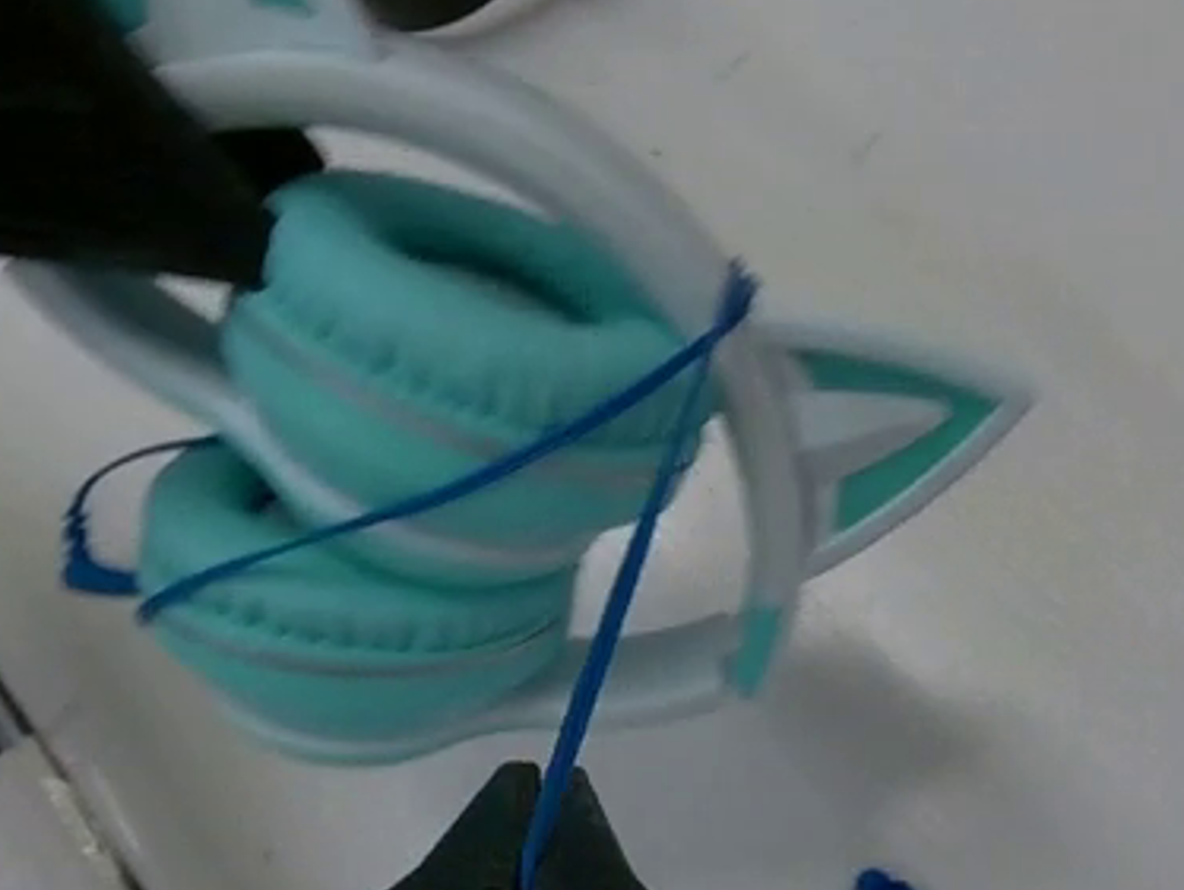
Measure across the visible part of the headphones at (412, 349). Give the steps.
Actual size ≈ 12.2 cm
Opposite edges: (198, 673), (570, 114)
Size in pixels = √((570 − 198)² + (673 − 114)²) = 671 px
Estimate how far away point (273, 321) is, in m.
0.199
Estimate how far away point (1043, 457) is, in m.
0.402
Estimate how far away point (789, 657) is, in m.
0.410
